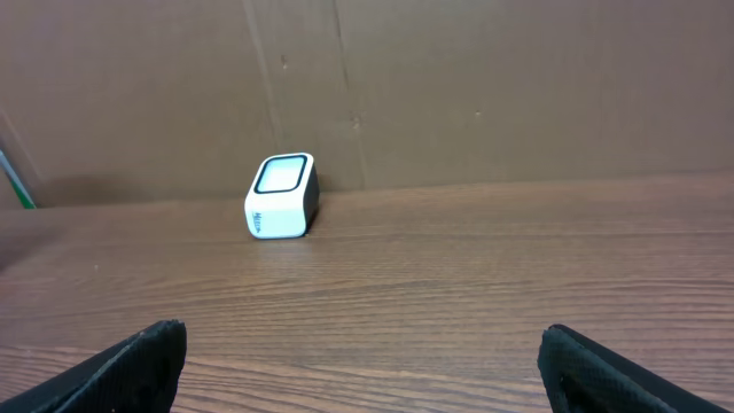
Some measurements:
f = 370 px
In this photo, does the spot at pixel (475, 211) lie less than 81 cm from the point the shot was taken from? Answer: Yes.
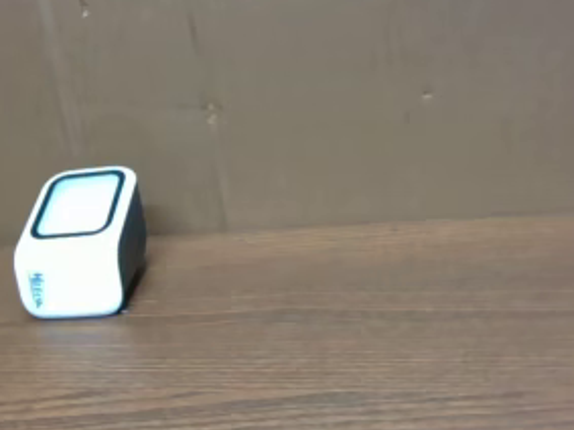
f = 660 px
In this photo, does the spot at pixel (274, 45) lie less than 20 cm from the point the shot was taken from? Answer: No.
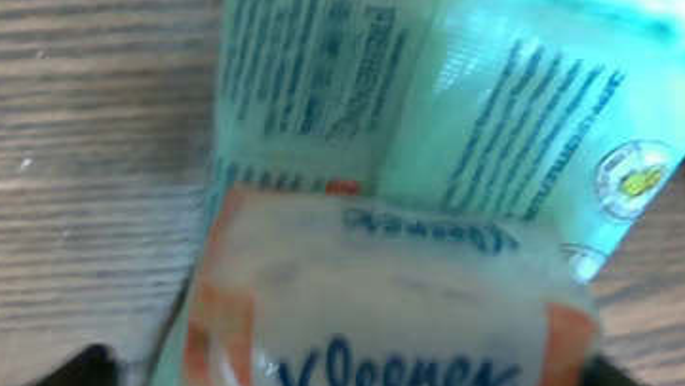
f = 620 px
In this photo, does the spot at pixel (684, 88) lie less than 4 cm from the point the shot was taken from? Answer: No.
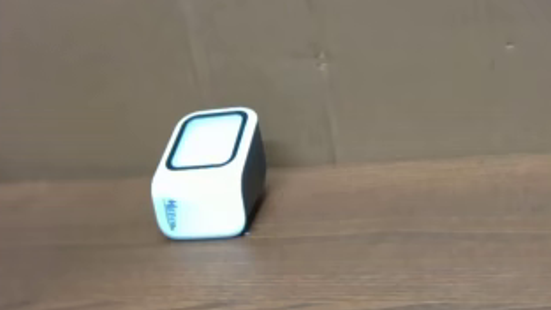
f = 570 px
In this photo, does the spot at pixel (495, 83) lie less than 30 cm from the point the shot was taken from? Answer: No.
